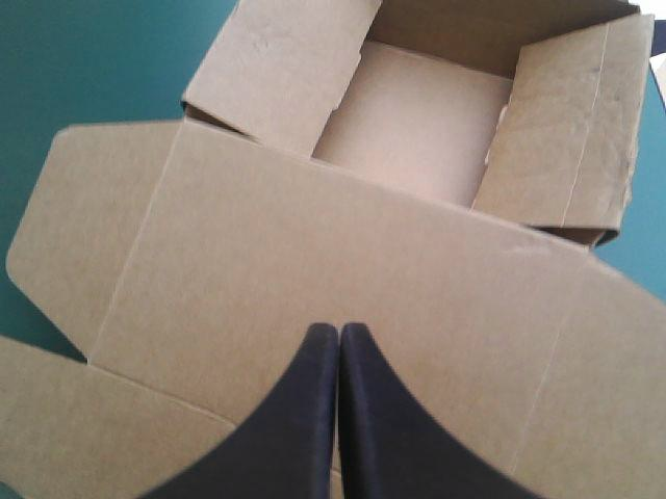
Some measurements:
Compare the spot at (x=476, y=477) with the spot at (x=341, y=392): which one is closer to the camera?
The spot at (x=476, y=477) is the nearer one.
What depth would a depth sensor at the camera report for the spot at (x=272, y=442), in centimeters?
The spot at (x=272, y=442) sits about 7.2cm away.
What's the camera's distance to the spot at (x=325, y=416), in centimeters?
About 8.1cm.
Let me know whether the spot at (x=288, y=413) is farther from the camera than 20cm.
No
Work out which of the spot at (x=360, y=337) and the spot at (x=656, y=110) is closer to the camera.
That would be the spot at (x=360, y=337).
Between the spot at (x=341, y=392) and the spot at (x=656, y=110), what's the distance, in centimeters?
44.8cm
